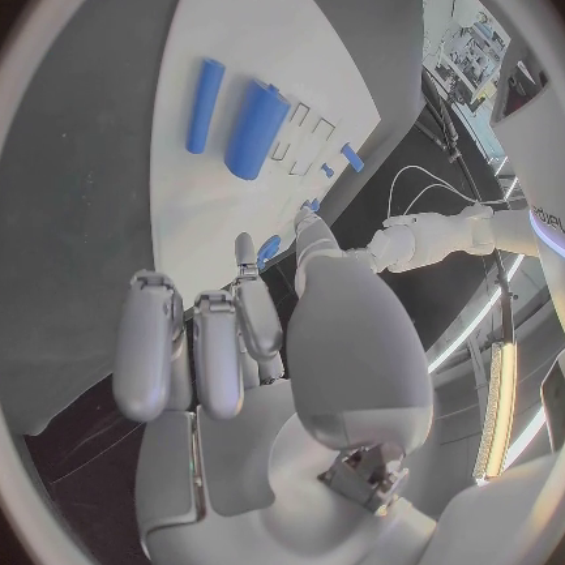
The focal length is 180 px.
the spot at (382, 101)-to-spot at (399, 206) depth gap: 16.0 in
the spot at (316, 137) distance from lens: 7.9 in
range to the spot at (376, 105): 8.9 in
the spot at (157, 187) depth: 4.4 in
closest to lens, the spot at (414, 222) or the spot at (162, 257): the spot at (162, 257)
